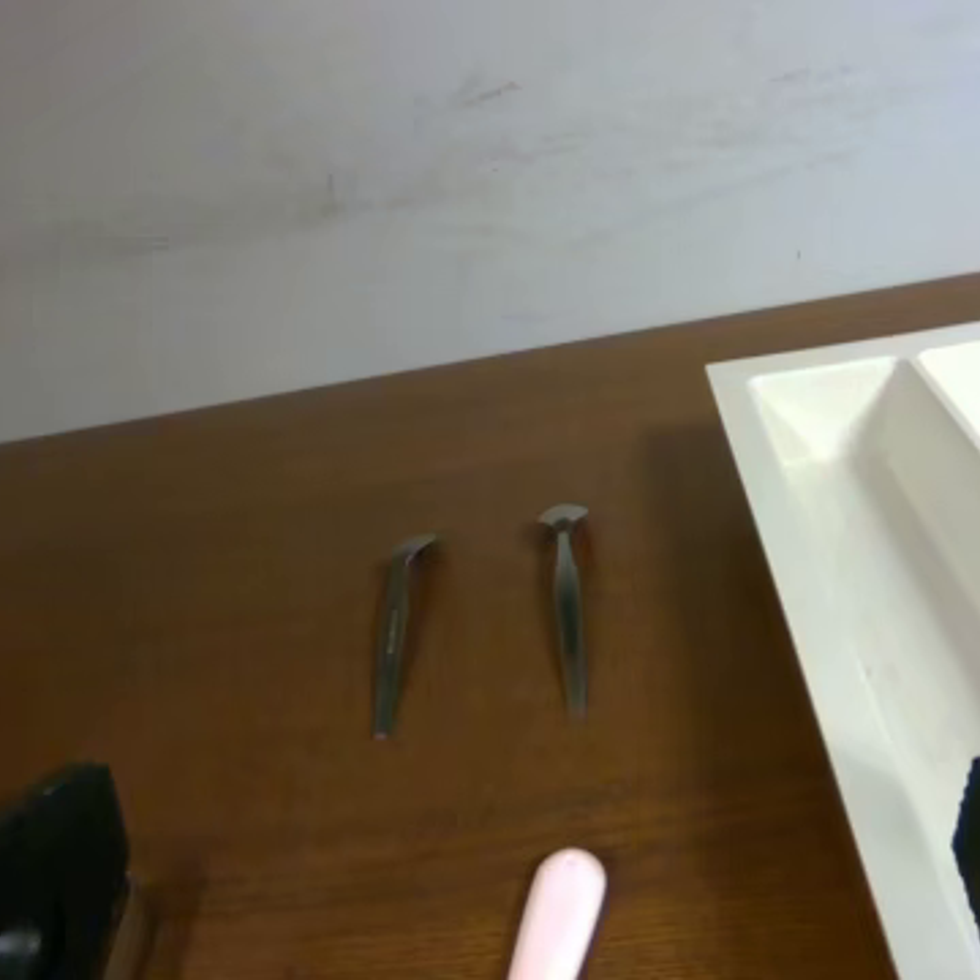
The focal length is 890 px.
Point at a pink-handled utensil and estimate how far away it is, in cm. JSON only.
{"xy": [564, 896], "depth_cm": 25.7}
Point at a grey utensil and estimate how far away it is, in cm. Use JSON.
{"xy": [396, 613], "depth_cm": 39.2}
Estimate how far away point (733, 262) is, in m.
0.591
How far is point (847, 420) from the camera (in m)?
0.425
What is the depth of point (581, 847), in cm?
27.8
